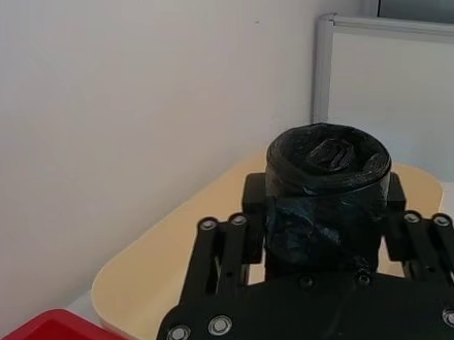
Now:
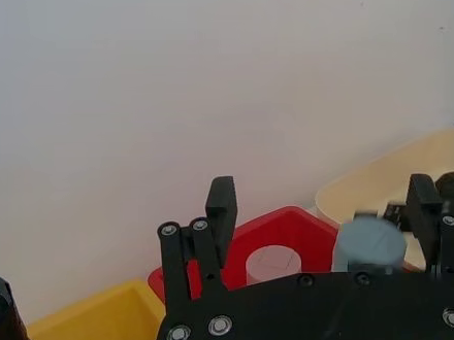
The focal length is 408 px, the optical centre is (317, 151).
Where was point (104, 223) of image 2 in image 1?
out of view
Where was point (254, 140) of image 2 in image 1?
out of view
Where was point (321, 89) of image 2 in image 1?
[93, 112]
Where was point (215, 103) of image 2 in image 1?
out of view
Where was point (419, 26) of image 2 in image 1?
[229, 18]
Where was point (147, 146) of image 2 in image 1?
out of view
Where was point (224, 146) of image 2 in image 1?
out of view
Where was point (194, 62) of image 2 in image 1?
out of view
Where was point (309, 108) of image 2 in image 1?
[76, 142]
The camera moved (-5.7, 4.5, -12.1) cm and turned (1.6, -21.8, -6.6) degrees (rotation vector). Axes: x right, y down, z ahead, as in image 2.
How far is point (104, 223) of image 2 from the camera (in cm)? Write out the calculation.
Match in image 1: out of view, so can't triangulate
Estimated depth ≈ 40.4 cm
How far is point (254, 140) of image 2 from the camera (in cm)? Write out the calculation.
Match in image 1: out of view, so can't triangulate
Estimated depth ≈ 51.4 cm
